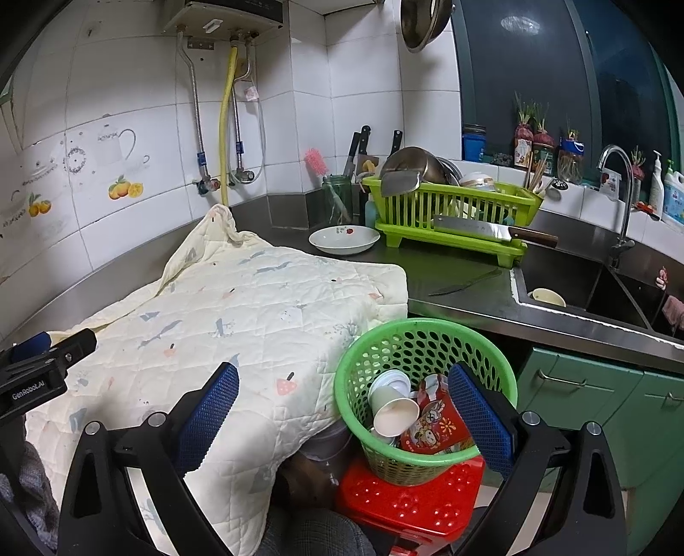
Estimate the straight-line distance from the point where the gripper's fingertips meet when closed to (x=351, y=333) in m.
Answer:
0.283

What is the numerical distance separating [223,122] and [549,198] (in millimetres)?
1025

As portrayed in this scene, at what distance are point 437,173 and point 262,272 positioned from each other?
1.540ft

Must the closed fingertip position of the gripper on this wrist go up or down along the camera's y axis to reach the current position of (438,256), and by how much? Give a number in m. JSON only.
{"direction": "up", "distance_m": 0.120}

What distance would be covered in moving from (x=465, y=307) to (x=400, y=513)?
40.7 cm

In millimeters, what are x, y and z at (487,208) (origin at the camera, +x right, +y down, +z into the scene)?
(326, -182, 499)

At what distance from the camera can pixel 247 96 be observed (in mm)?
640

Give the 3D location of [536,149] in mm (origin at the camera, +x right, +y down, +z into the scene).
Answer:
(645, -465, 594)

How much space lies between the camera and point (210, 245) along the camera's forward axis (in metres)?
0.671

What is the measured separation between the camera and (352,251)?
2.045ft

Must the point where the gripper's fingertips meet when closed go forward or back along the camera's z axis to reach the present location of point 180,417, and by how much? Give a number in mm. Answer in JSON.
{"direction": "back", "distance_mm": 61}

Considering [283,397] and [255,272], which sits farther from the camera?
[255,272]

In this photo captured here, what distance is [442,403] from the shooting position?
0.323 m

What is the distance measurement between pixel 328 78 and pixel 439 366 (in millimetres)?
1023

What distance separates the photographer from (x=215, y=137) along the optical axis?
62.0 cm

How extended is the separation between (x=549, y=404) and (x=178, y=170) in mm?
1077

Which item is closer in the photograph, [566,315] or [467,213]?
[566,315]

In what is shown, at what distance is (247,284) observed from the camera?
52.6 centimetres

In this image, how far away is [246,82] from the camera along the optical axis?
2.034ft

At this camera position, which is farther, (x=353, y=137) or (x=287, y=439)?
(x=353, y=137)

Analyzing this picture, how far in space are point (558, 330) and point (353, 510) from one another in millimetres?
502

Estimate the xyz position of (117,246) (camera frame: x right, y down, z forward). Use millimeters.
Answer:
(-542, -108, 460)

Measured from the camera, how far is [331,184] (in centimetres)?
80.7

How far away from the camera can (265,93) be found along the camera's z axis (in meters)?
0.672

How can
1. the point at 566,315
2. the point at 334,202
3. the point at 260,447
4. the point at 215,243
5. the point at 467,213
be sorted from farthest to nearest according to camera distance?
the point at 334,202
the point at 215,243
the point at 467,213
the point at 566,315
the point at 260,447

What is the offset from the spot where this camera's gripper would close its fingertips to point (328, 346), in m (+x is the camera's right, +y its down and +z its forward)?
(-0.018, 0.042, 0.236)

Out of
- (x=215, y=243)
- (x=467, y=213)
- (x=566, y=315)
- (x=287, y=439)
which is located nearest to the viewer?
(x=287, y=439)
